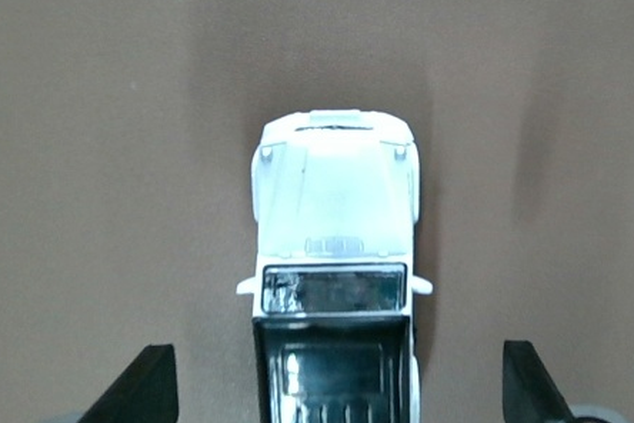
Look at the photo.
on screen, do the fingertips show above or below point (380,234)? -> below
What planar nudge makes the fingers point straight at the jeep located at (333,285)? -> left 0.1 in and up 1.0 in
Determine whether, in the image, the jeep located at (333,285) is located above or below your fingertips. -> above
